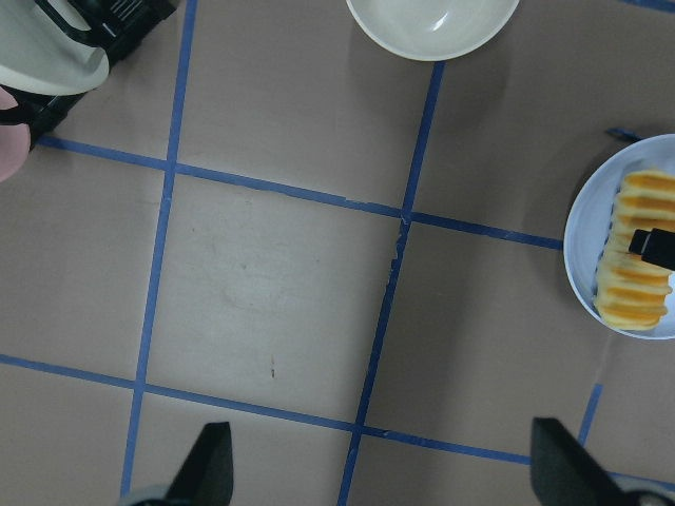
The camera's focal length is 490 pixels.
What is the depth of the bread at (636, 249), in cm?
45.9
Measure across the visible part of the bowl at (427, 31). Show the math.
Physical size ≈ 11.0 cm
Opposite edges: (363, 30), (499, 30)
Size in the image = 499 - 363 = 136 px
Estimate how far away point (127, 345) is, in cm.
52.1
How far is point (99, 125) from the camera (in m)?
0.481
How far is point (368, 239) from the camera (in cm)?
49.8
